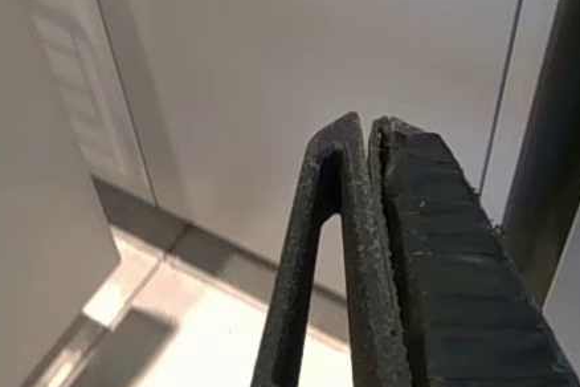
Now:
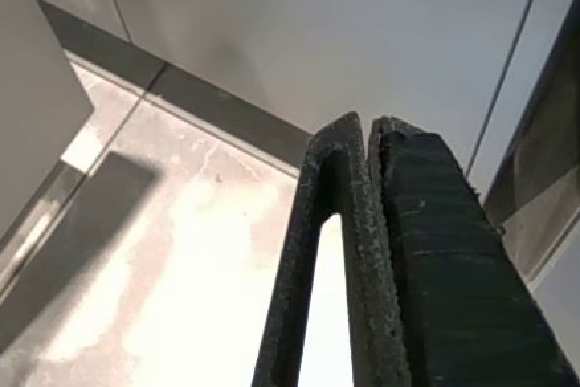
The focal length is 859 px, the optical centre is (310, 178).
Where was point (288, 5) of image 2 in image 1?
[295, 156]
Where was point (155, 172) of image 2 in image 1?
[171, 326]
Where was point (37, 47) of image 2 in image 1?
[78, 197]
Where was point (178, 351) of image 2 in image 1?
out of view
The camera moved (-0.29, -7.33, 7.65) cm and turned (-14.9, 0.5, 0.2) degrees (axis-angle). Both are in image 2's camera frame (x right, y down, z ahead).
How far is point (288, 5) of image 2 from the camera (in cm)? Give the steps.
In image 1: (295, 156)
Lens distortion: small
With the camera's turn undone = (295, 156) rotated by (14.9, -0.5, -0.2) degrees = (286, -74)
Shift in y = -74 − 5 = -79 px
Pixels from centre = -74 − 178 = -252 px
Depth = (focal length × move down − pixels from centre × move ahead) / shift = (859 × (-7.33) − (-252) × 7.65) / (-79) = (-6296.47 − (-1927.8)) / (-79) = -4368.67 / (-79) = 55.3 cm
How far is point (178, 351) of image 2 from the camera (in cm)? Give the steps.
In image 1: out of view, so can't triangulate
Depth by eye ≈ 74.0 cm
